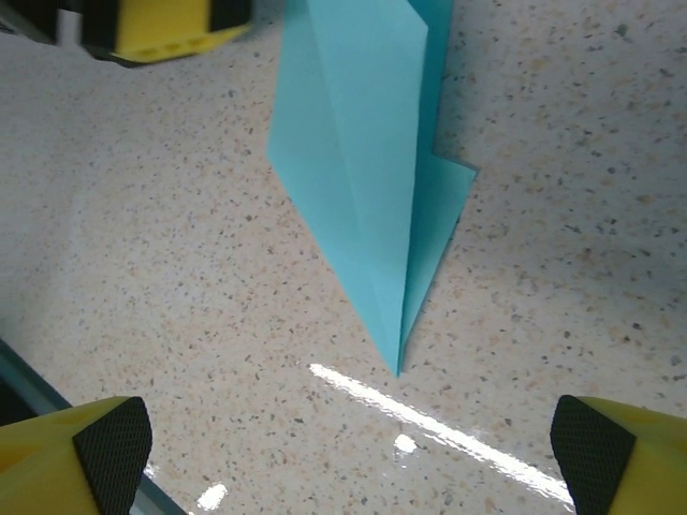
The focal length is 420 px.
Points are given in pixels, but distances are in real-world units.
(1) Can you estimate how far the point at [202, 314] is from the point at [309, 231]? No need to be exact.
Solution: 0.09 meters.
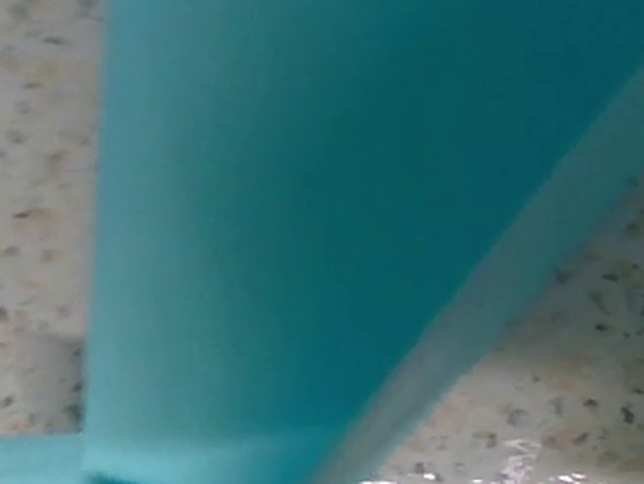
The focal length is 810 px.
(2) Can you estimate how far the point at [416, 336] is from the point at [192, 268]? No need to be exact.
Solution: 0.03 meters.
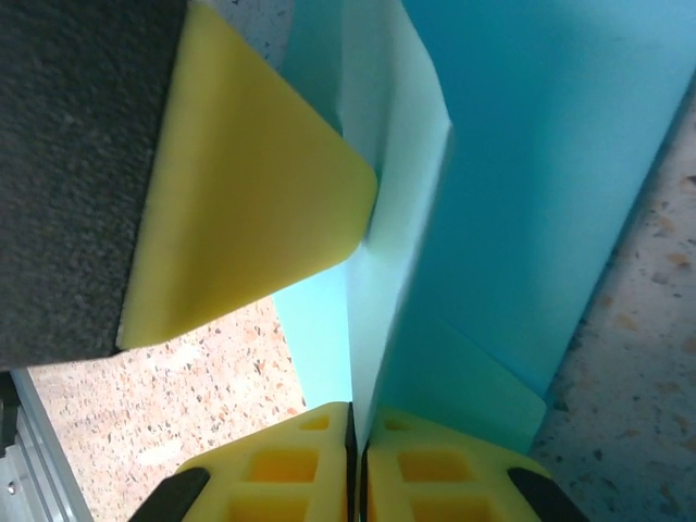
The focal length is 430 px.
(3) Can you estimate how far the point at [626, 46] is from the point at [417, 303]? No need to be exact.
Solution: 0.06 meters.
